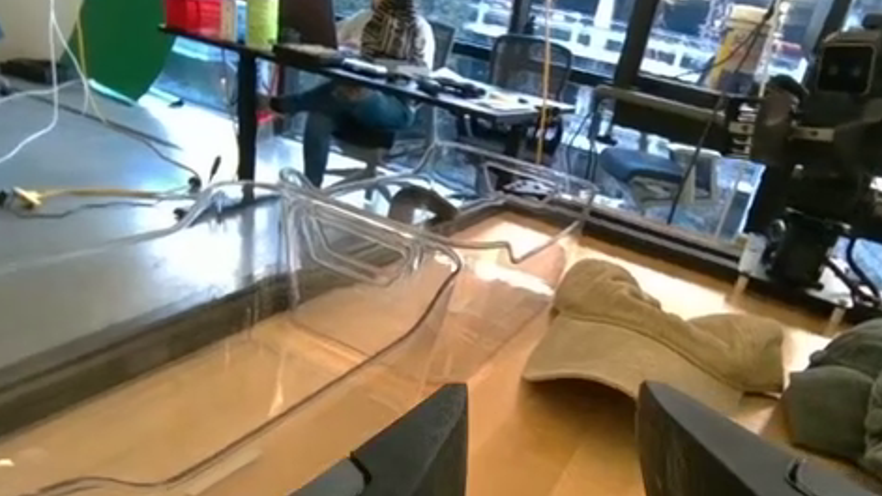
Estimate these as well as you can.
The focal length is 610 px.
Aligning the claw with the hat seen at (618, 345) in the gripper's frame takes 7 cm to the right and 11 cm down.
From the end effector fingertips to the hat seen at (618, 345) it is 32 cm.
